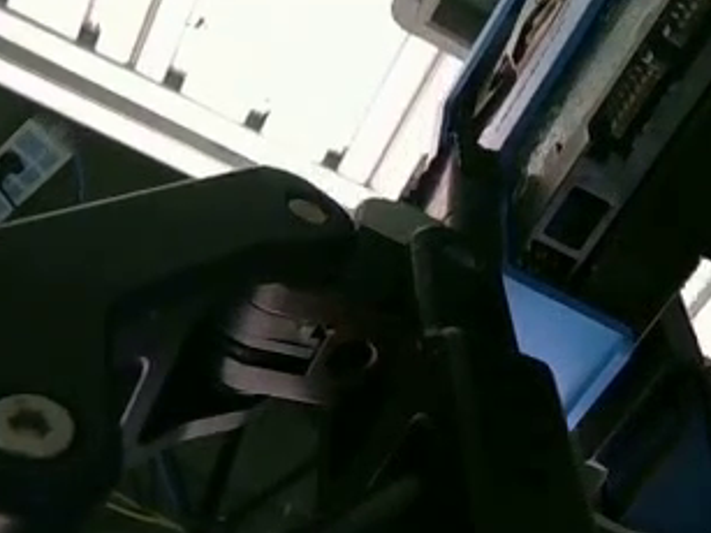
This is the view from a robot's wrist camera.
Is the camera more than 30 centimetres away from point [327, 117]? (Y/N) Y
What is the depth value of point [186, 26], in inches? 16.8 inches
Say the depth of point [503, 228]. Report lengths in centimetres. 12.8 centimetres
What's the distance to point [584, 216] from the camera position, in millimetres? 122 millimetres
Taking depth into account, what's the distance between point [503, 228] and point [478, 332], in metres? 0.031 metres
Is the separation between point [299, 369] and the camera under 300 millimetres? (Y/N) Y
